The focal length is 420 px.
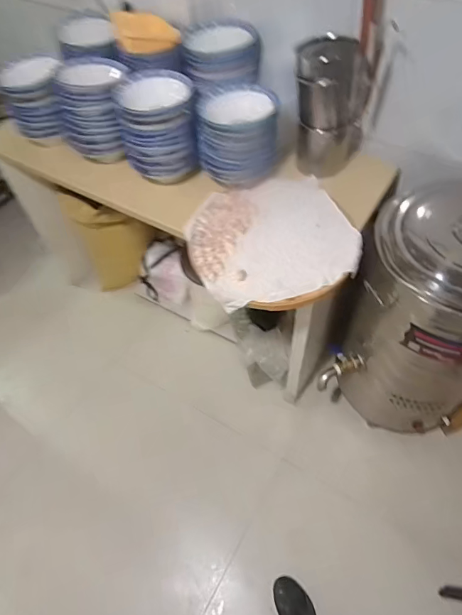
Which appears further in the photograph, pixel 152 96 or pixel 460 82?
pixel 460 82

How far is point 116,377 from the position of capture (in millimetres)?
1770

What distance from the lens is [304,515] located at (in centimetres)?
137.9

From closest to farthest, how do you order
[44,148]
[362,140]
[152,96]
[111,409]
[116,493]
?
[152,96] < [362,140] < [44,148] < [116,493] < [111,409]

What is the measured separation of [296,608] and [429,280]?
951mm

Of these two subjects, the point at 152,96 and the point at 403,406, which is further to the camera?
the point at 403,406

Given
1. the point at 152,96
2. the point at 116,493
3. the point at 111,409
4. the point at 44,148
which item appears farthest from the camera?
the point at 111,409

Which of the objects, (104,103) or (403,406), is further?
(403,406)

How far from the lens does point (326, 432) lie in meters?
1.50

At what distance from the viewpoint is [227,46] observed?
1084 mm

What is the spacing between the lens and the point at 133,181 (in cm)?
122.6

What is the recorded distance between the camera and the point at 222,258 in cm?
99.0

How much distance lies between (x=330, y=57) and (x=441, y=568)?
4.781 feet

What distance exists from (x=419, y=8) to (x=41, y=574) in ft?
6.63

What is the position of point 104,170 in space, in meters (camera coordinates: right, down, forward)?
(-0.395, -0.429, 1.308)

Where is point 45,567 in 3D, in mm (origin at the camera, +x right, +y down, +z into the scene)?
(-591, 829, 1333)

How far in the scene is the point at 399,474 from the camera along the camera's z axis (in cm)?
145.9

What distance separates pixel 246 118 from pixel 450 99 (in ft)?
2.15

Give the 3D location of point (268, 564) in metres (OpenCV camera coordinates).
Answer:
(0.116, 0.801, 1.302)

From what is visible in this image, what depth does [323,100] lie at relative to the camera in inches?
39.56

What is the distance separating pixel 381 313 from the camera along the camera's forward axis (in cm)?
106.2

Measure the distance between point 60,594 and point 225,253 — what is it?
46.81 inches

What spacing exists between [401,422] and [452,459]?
0.35 m
